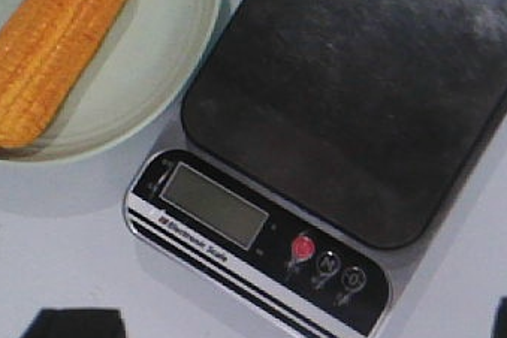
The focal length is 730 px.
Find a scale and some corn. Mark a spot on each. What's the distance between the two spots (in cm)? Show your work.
Scale: pixel (371, 62), depth: about 35.8 cm
Corn: pixel (18, 84), depth: about 37.6 cm
Offset in the image plane: about 17.8 cm
Depth offset = 37.6 - 35.8 = 1.8 cm
Total distance = sqrt(offset in the image plane^2 + depth offset^2) = sqrt(17.8^2 + 1.8^2) = 17.9 cm
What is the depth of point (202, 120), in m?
0.366
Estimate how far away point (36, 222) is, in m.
0.411
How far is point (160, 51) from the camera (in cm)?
40.7
